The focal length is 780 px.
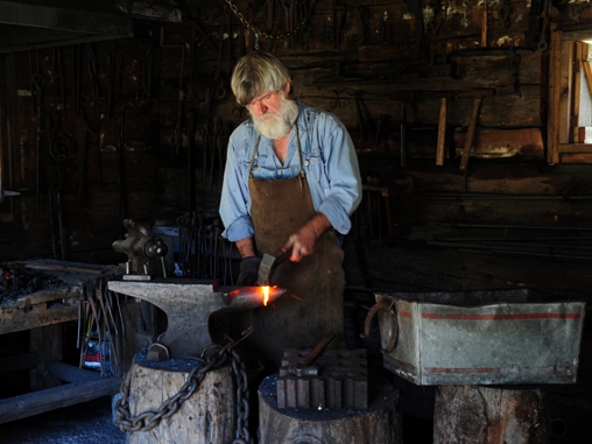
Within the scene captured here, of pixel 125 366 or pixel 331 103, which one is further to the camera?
pixel 331 103

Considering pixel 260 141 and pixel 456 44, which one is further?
pixel 456 44

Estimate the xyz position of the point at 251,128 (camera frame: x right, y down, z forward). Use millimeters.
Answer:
(-211, -438, 3653)

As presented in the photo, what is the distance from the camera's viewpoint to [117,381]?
443cm

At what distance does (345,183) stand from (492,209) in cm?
171

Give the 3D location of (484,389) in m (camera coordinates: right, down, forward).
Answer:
(0.70, 0.62, 2.91)

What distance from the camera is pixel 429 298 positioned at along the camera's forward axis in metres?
3.26

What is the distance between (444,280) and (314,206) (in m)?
1.79

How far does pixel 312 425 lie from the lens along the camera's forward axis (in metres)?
2.80

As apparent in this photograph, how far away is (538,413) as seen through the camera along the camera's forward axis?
292cm

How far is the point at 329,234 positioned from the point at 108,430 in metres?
1.91

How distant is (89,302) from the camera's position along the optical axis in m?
4.08

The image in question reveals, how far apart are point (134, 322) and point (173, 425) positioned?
1258 millimetres

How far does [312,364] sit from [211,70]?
148 inches

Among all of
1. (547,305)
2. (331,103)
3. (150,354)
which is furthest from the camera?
(331,103)

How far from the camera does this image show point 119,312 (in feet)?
13.6

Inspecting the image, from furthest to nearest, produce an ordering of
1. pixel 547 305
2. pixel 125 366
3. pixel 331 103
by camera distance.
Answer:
pixel 331 103, pixel 125 366, pixel 547 305

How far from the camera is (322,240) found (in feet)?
12.0

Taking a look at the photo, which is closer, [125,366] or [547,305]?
[547,305]

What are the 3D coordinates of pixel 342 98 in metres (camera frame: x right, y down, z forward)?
(0.32, -0.86, 5.43)

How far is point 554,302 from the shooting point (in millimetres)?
2773

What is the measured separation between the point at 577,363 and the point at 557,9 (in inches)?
93.5

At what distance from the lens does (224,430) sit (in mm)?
3156
